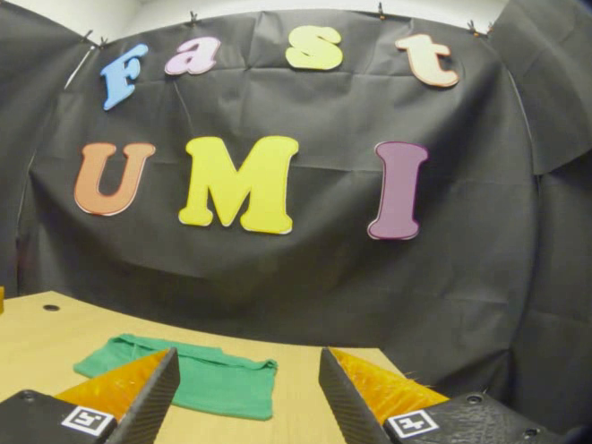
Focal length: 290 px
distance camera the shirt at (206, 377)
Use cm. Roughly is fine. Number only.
49

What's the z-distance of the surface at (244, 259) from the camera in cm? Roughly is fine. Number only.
78

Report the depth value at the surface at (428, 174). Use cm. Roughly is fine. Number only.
74

